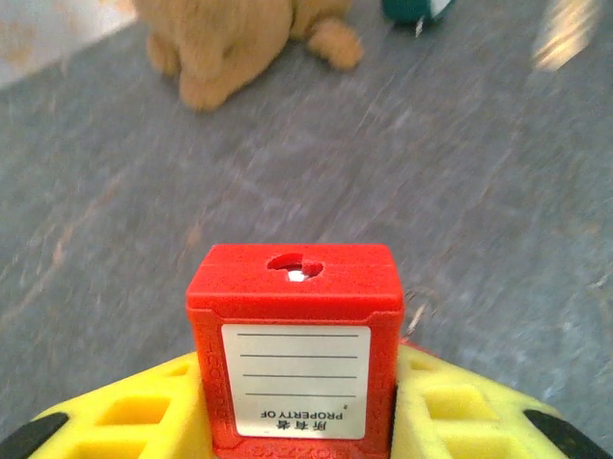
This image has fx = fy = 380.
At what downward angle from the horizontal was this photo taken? ~58°
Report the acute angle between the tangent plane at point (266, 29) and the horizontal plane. ~90°
